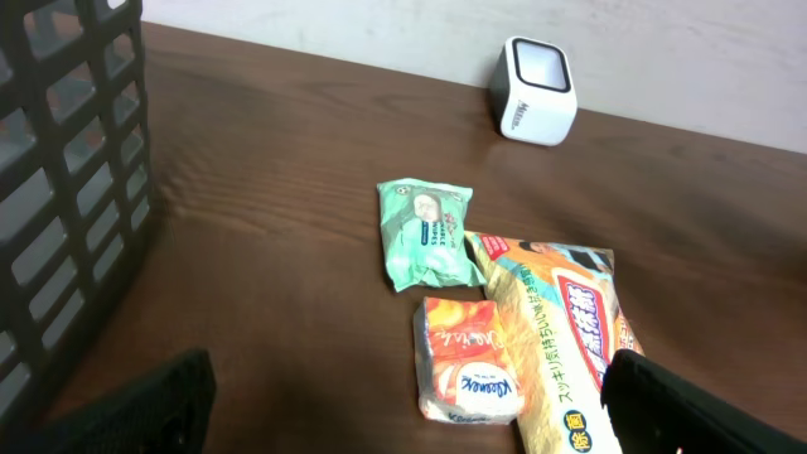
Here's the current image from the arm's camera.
**Is the gripper pointing at the green pack located at (424, 207) tightly enough, meaning within 25 mm? (Y/N)**
N.

**How far in the gripper's pointing direction does the green pack located at (424, 207) lie beyond the fingertips (millimetres)?**
221 mm.

**After a 290 mm push forward along its pointing axis, is the end effector still shy of the packet located at (550, 279)? (Y/N)**
N.

